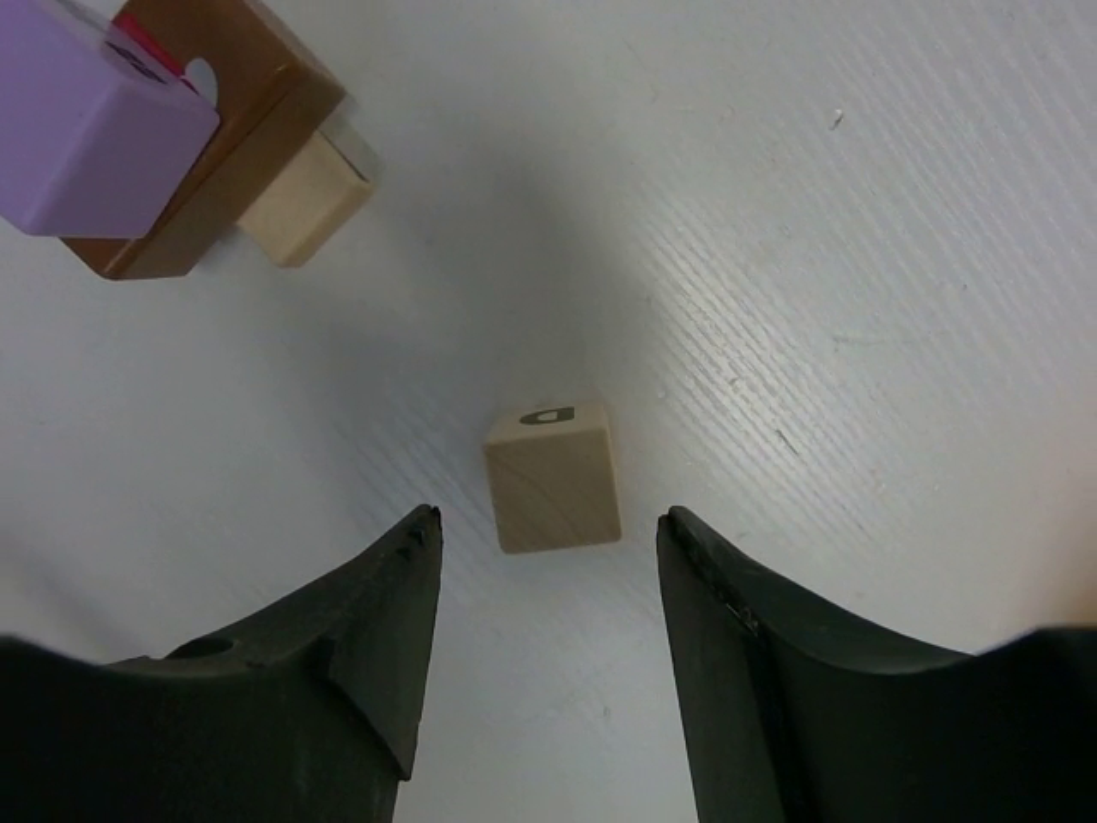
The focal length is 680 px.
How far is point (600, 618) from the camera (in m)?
0.197
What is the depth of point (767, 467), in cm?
18.6
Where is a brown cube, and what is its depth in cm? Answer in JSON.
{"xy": [276, 93], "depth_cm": 12.9}
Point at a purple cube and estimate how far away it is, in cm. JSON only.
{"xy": [105, 132], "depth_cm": 10.4}
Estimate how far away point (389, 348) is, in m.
0.181
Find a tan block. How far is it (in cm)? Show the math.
Location: (551, 455)
Opposite edges: (542, 409), (561, 547)
Size in pixels = sqrt((561 - 542)^2 + (547 - 409)^2) = 139 px
Physical size: about 3.5 cm
Distance from the camera = focal length * physical size / size in pixels = 680 * 3.5 / 139 = 17.1 cm
